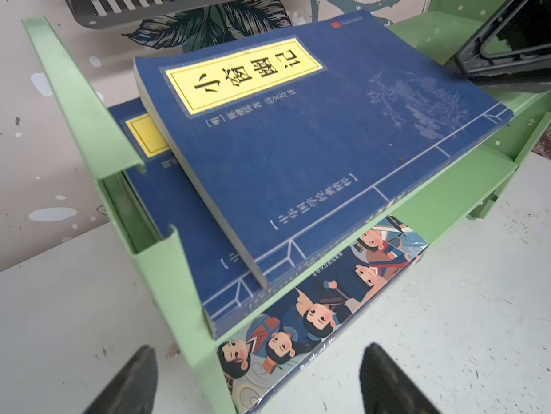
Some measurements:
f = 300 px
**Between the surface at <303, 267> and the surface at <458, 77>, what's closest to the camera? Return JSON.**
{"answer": "surface at <303, 267>"}

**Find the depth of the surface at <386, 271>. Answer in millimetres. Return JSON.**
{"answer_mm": 301}

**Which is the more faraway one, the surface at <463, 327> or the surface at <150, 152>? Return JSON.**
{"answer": "surface at <463, 327>"}

